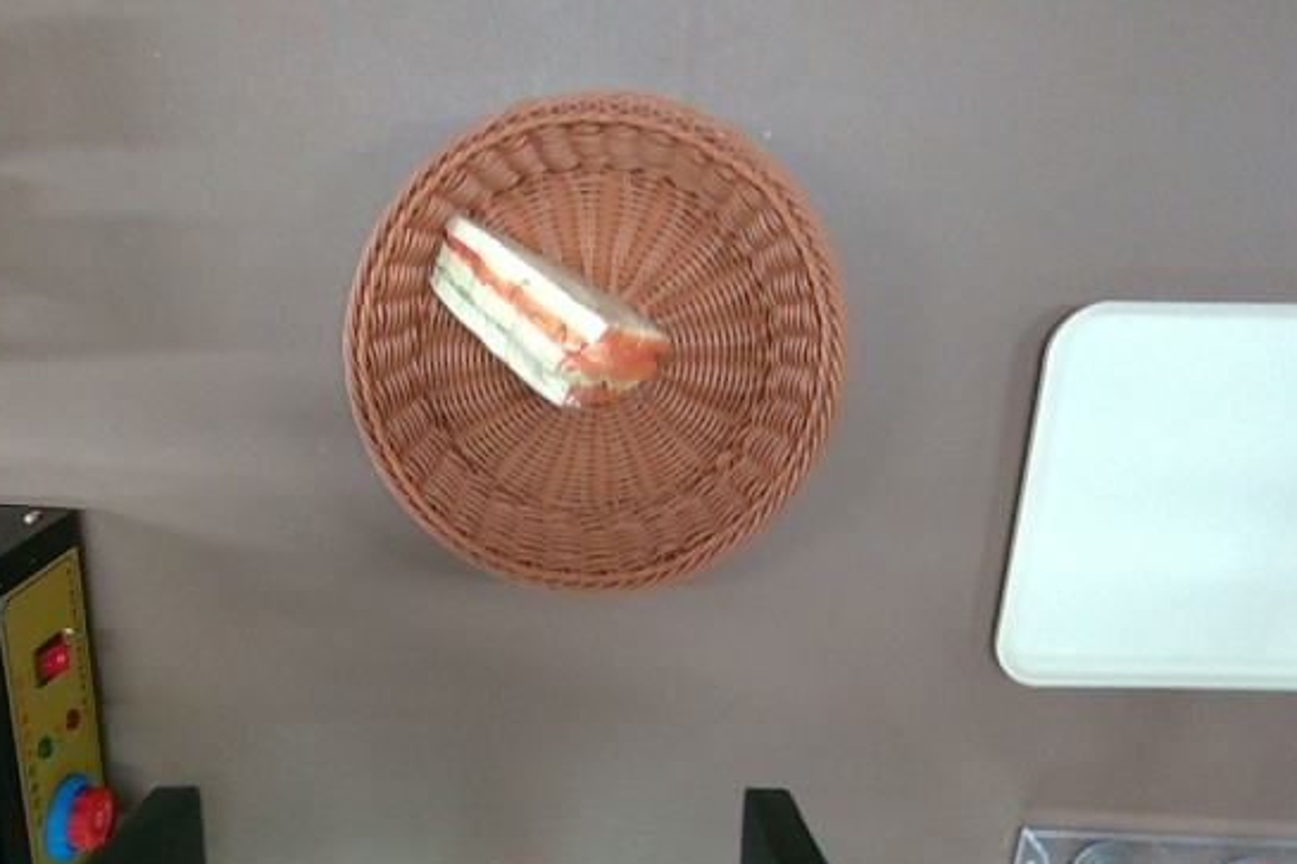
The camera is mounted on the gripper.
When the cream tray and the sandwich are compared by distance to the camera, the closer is the sandwich.
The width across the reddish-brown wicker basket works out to 29.2 cm.
